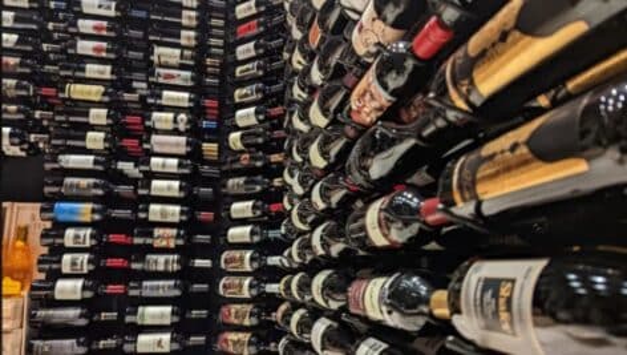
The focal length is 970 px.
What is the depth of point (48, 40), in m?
3.124
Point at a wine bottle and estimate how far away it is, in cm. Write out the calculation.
Location: (72, 289)
Endpoints: (31, 289), (125, 289)
Apparent size = 125 - 31 = 94 px
Real size ~ 29.0 cm
Depth = focal length * real size / apparent size = 970 * 29.0 / 94 = 299.3 cm
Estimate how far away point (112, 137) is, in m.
3.122
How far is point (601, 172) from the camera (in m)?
1.369
